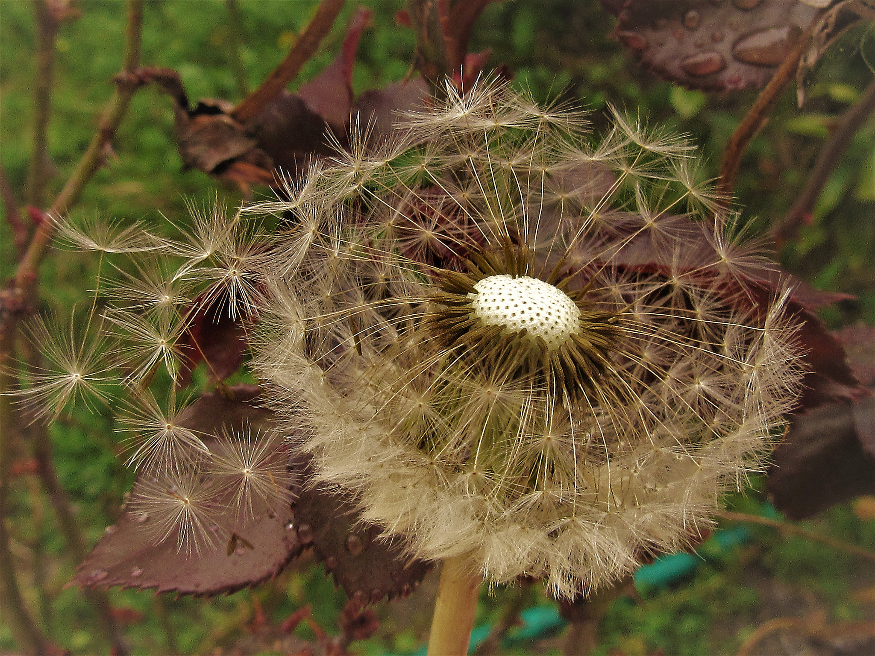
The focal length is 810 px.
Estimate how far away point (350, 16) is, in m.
0.081
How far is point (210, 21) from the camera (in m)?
0.089
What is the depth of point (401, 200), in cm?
6.9
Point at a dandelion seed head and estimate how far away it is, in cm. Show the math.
Location: (525, 342)
Endpoints: (284, 237), (766, 447)
Apparent size = √((766 - 284)² + (447 - 237)²) = 526 px
True size ≈ 4.2 cm
Distance from the camera = focal length · true size / apparent size = 810 · 4.2 / 526 = 6.5 cm
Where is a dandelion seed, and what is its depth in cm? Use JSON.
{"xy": [107, 236], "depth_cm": 6.6}
